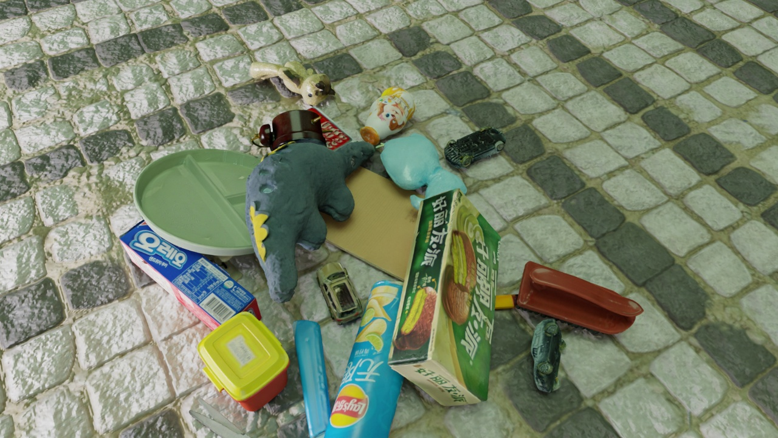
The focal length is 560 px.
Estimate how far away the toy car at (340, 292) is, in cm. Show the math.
Opposite edges: (327, 263), (351, 321)
Real size ≈ 8.1 cm
Size in the image = √((351 - 327)² + (321 - 263)²) = 63 px
Distance from the camera = focal length × real size / size in the image = 560 × 8.1 / 63 = 72.0 cm
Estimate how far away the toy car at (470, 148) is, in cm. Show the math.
Opposite edges: (445, 159), (505, 137)
Real size ≈ 10.1 cm
Size in the image = √((505 - 445)² + (159 - 137)²) = 64 px
Distance from the camera = focal length × real size / size in the image = 560 × 10.1 / 64 = 88.4 cm
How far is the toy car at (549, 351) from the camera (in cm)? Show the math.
Opposite edges: (551, 318), (541, 391)
Real size ≈ 8.9 cm
Size in the image = √((551 - 541)² + (391 - 318)²) = 74 px
Distance from the camera = focal length × real size / size in the image = 560 × 8.9 / 74 = 67.4 cm
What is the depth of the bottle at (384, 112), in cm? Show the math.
Opposite edges: (406, 90), (368, 142)
Real size ≈ 10.5 cm
Size in the image = √((406 - 368)² + (142 - 90)²) = 64 px
Distance from the camera = focal length × real size / size in the image = 560 × 10.5 / 64 = 91.9 cm
